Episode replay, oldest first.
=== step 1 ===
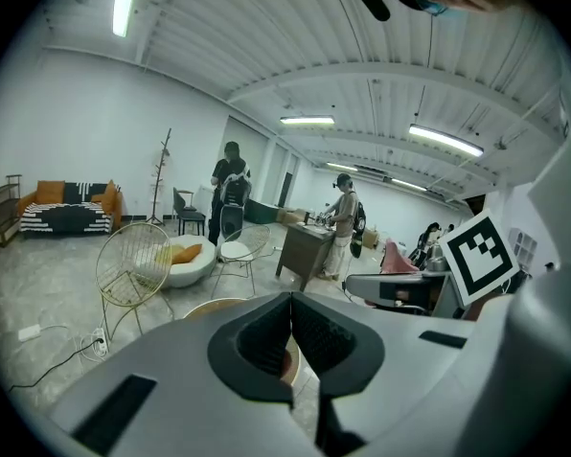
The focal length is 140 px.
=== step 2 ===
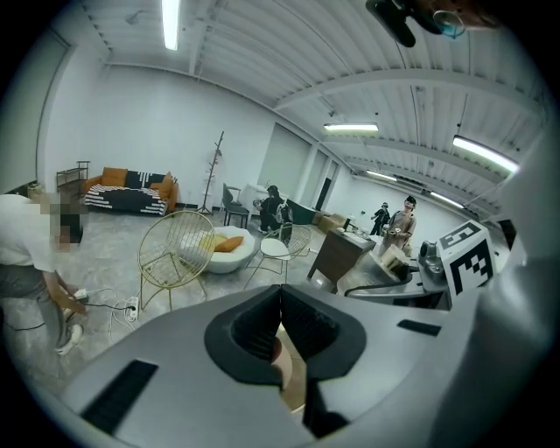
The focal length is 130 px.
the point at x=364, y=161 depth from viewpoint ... 13.4 ft.
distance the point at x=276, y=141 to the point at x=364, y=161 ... 10.9 ft.
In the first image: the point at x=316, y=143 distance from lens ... 13.6 ft.
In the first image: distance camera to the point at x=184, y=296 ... 3.7 ft.
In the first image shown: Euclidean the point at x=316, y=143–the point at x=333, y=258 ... 12.6 ft.
